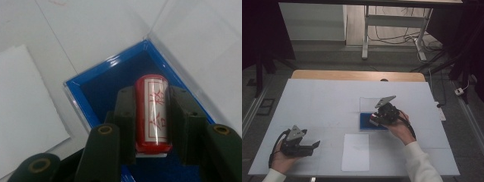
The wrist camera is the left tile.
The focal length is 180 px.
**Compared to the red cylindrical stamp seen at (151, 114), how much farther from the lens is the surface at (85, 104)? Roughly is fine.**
~5 cm

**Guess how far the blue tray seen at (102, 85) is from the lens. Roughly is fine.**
~15 cm

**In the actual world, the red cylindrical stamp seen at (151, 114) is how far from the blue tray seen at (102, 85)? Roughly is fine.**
~7 cm

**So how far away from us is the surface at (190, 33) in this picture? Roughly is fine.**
~18 cm

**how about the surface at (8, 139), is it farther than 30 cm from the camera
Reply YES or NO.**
NO

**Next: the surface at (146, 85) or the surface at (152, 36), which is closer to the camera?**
The surface at (146, 85)

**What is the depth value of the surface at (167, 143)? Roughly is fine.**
~9 cm

